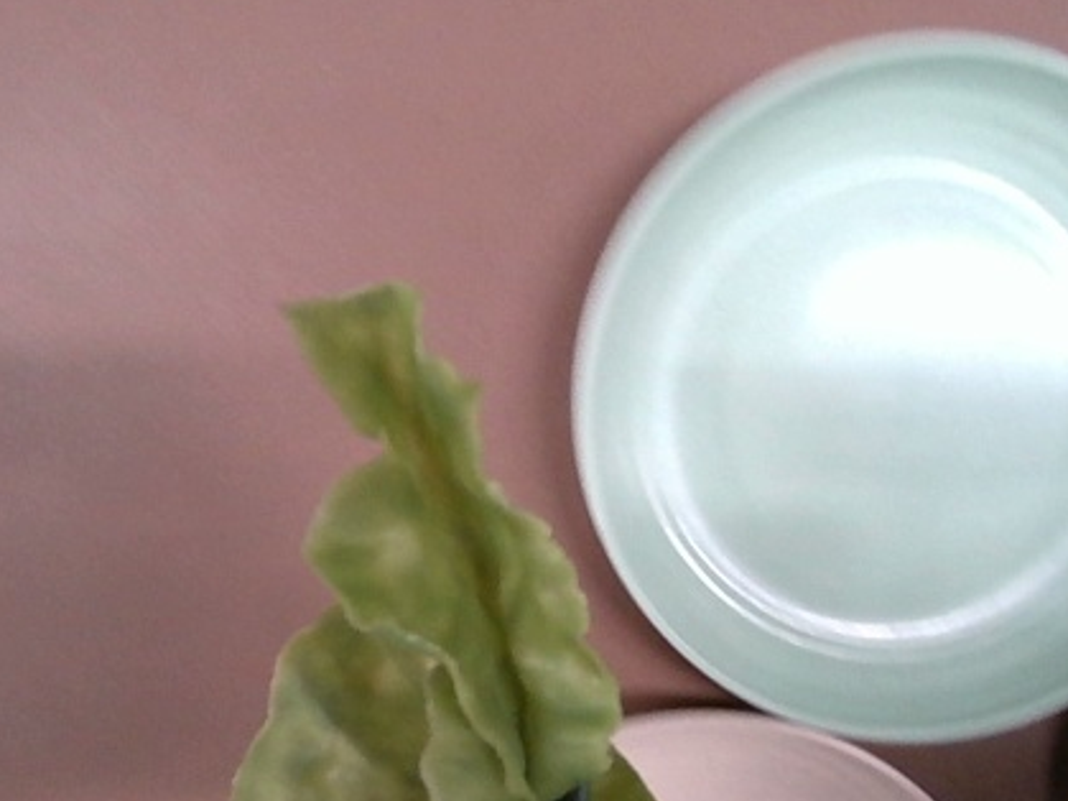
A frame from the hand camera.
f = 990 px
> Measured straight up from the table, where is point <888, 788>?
It's 2.0 cm up.
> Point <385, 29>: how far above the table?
Its height is 0.0 cm.
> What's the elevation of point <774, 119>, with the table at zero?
Its height is 2.0 cm.
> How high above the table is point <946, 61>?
Its height is 2.2 cm.
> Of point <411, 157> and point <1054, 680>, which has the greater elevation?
Point <1054, 680> is higher.
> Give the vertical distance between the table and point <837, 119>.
Its height is 1.6 cm.
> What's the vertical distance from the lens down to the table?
The camera is at 30.0 cm.
